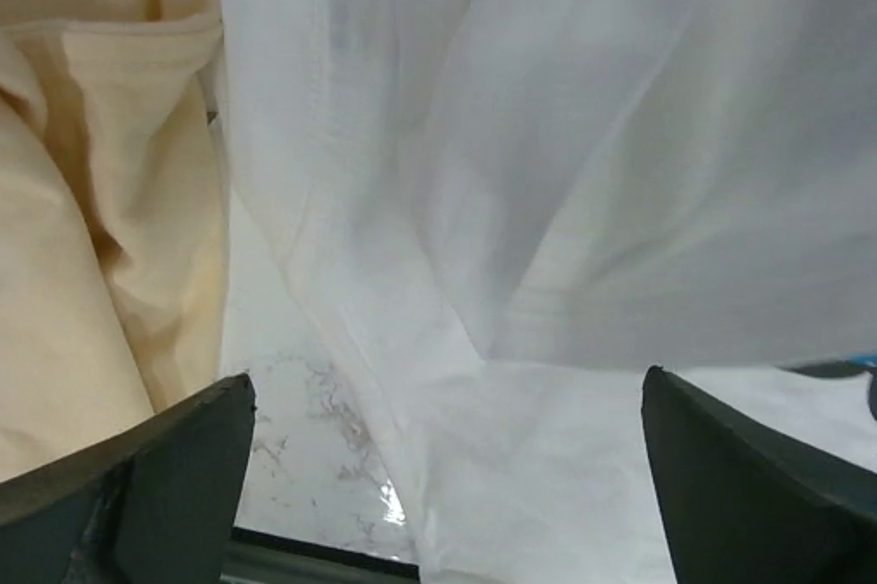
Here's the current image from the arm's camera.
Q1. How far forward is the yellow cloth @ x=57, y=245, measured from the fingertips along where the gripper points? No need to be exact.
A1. Approximately 4 centimeters

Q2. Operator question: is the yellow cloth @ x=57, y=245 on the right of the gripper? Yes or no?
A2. No

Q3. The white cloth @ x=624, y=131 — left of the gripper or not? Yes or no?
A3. No

